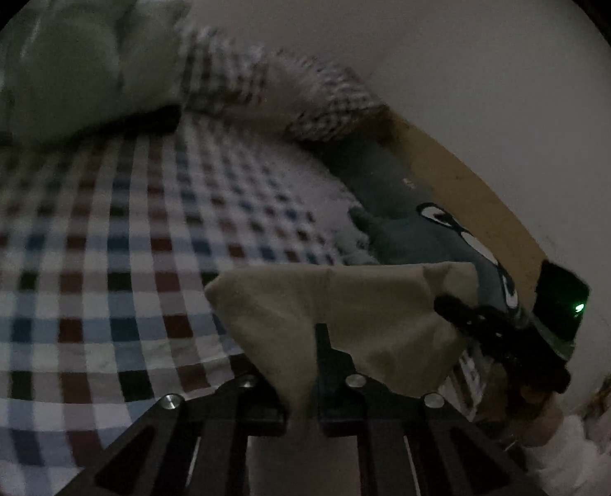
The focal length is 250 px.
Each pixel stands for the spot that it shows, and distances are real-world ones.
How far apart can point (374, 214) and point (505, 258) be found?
55.6 cm

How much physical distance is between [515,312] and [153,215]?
816mm

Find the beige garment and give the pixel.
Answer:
[345, 310]

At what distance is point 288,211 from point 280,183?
10.3 centimetres

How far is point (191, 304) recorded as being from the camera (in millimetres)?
222

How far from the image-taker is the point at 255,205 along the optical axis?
1.382ft

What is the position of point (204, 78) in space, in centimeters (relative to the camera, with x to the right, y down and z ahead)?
(-24.8, -43.6, 50.4)

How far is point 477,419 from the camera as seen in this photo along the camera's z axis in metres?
0.21

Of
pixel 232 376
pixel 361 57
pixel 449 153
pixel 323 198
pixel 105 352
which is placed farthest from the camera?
pixel 361 57

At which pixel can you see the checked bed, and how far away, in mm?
(97, 269), 178 mm

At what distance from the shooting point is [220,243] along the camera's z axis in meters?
0.31

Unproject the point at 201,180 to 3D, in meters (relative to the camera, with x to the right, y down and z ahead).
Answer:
(-0.167, -0.111, 0.378)

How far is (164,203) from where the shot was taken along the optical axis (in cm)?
29.2

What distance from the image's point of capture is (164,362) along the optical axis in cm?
16.5

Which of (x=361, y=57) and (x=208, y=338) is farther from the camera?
(x=361, y=57)

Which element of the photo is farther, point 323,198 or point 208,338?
point 323,198

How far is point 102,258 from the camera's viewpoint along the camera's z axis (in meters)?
0.19

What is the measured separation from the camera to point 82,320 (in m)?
0.14

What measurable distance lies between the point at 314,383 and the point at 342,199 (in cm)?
68.8
